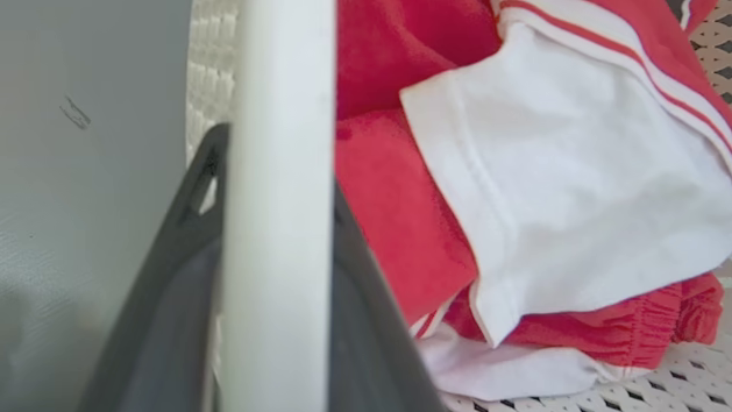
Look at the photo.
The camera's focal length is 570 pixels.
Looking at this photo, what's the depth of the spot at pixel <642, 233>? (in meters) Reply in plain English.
The estimated depth of the spot at pixel <642, 233> from the camera is 0.212 m.
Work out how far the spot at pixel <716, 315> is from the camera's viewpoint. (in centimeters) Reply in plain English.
The z-distance from the camera to the spot at pixel <716, 315> is 25.3 cm.
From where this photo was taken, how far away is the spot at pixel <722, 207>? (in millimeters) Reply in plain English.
The spot at pixel <722, 207> has a depth from the camera of 219 mm.
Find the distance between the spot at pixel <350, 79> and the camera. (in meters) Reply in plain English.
Seen from the camera, the spot at pixel <350, 79> lies at a depth of 0.173 m.
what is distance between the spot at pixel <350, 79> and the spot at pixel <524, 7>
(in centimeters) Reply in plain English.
The 3D distance between the spot at pixel <350, 79> and the spot at pixel <524, 7> comes to 5.4 cm.
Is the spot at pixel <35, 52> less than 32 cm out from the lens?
Yes.
